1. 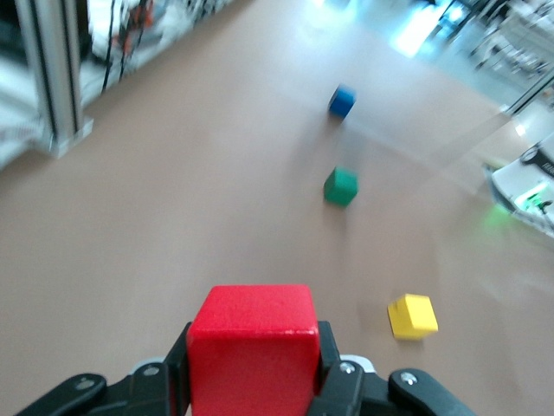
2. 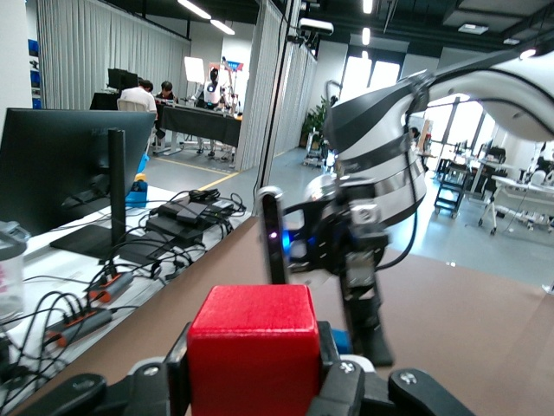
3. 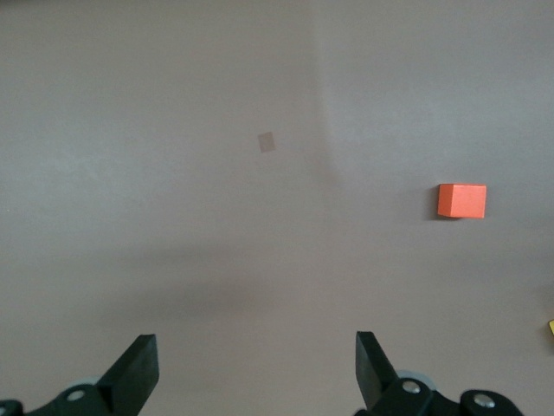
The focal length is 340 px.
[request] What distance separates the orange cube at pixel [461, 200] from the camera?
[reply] About 490 millimeters.
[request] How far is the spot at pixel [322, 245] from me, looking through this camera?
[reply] About 550 millimeters.
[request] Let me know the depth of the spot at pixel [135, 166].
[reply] About 555 millimeters.
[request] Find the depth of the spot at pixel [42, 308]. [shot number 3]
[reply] About 582 millimeters.
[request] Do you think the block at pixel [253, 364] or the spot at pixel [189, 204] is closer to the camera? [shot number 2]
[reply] The block at pixel [253, 364].
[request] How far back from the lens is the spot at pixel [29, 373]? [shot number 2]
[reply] About 526 millimeters.
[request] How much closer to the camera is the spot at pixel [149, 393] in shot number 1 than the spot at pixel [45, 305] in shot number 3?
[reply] 480 millimeters.
